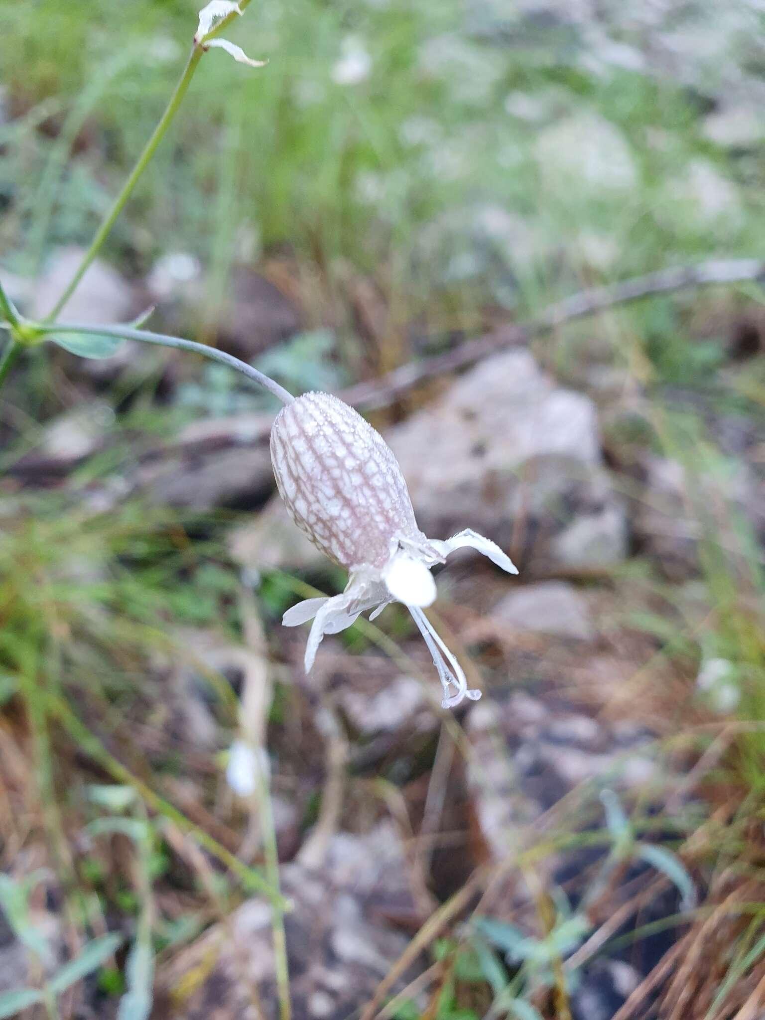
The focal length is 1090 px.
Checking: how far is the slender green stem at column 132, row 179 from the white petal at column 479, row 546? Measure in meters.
0.039
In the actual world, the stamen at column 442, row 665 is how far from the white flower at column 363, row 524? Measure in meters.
0.013
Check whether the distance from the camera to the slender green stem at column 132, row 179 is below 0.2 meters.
Yes
